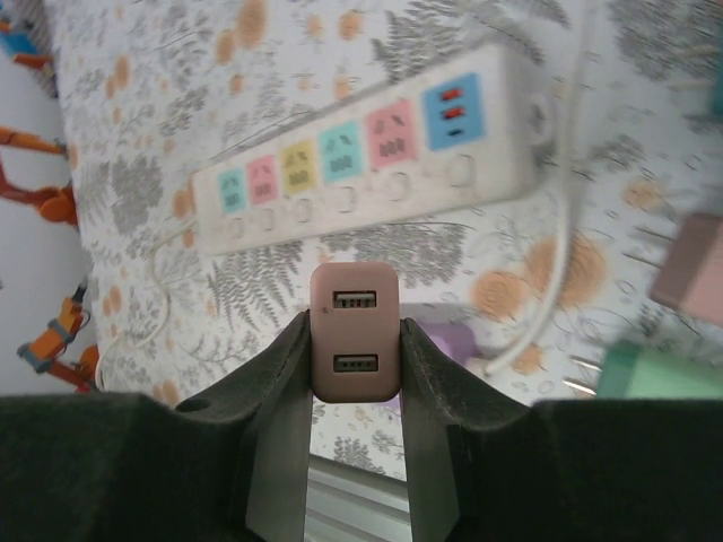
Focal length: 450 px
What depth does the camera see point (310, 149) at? 31 centimeters.
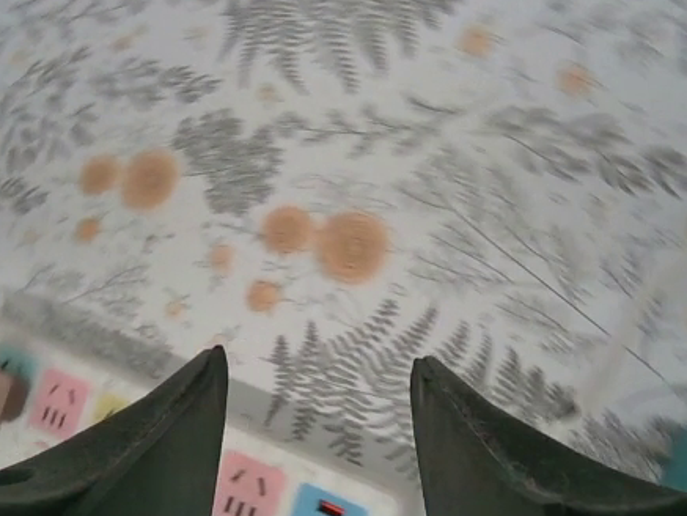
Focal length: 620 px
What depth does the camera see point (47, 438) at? 33 centimeters.
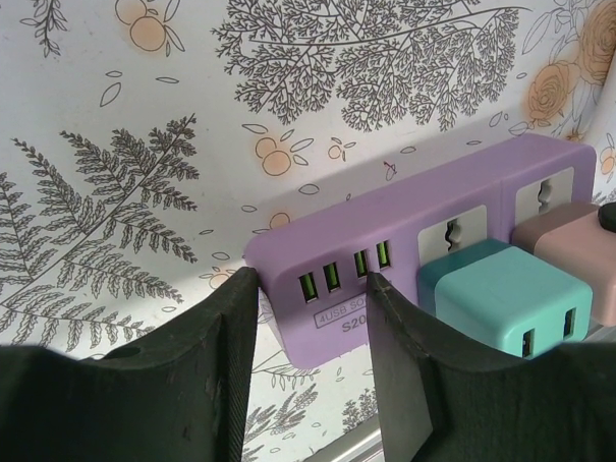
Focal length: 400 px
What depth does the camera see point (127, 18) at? 12 centimeters.
